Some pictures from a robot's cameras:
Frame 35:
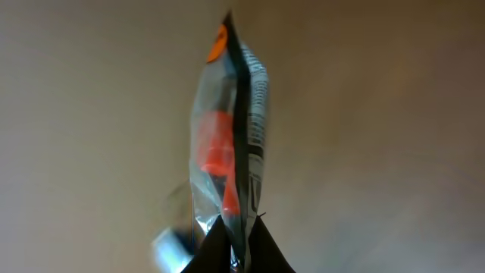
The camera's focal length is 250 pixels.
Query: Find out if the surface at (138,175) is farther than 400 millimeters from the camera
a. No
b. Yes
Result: b
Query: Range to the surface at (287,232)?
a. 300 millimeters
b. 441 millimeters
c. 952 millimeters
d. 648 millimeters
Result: a
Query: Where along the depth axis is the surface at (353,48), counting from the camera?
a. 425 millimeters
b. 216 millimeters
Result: b
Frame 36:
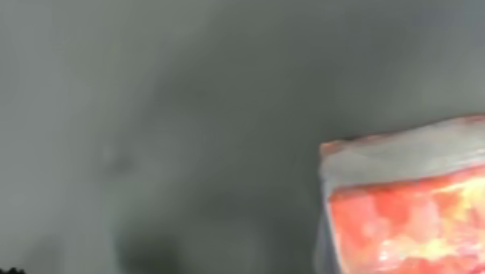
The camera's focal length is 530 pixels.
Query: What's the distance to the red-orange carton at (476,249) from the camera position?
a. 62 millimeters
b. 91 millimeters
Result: b
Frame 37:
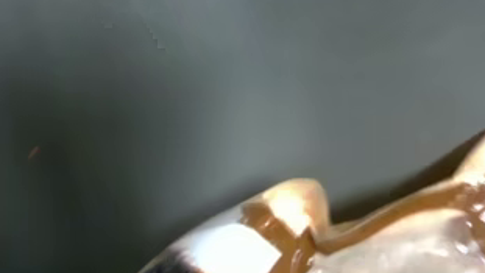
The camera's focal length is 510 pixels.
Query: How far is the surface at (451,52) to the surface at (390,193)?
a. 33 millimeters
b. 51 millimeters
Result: a
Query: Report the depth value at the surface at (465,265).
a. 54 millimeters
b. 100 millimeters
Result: b
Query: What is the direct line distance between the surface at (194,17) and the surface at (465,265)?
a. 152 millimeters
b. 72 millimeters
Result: b
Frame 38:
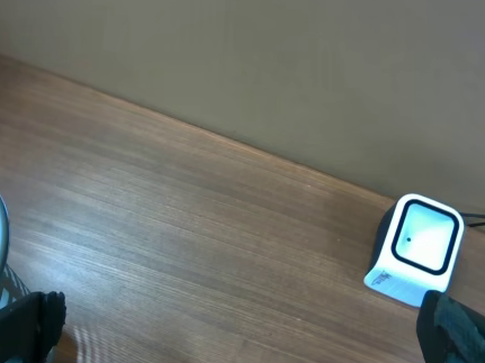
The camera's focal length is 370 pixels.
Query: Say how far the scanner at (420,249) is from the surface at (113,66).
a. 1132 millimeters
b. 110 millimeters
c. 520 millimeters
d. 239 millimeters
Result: c
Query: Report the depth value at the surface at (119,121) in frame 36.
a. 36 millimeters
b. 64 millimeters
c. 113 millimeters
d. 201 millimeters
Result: c
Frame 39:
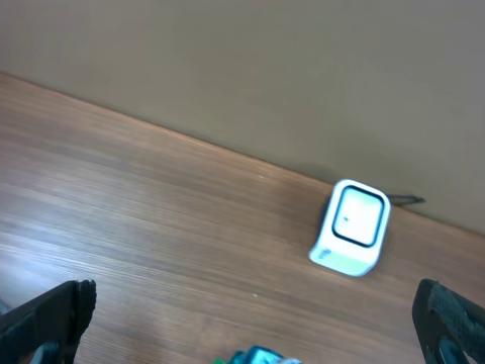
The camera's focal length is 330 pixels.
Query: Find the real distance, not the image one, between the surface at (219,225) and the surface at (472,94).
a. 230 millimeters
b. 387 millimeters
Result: b
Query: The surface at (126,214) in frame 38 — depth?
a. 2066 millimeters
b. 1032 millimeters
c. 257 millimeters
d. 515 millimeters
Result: d
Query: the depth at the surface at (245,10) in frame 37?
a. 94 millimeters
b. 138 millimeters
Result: a
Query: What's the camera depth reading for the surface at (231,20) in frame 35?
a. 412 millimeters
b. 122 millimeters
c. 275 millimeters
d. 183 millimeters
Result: a
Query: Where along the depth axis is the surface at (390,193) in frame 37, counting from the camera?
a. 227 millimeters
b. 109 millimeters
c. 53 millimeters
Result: b
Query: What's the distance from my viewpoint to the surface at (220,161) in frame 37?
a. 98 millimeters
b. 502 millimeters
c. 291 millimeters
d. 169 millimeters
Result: a
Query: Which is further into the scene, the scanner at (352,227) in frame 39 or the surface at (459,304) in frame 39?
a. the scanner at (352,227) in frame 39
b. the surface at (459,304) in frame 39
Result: a
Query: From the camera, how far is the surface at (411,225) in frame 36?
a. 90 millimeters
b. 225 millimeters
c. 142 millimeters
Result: a
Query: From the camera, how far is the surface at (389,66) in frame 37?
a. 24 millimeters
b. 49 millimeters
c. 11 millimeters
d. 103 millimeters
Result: d
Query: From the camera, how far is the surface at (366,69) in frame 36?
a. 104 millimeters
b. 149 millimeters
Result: a
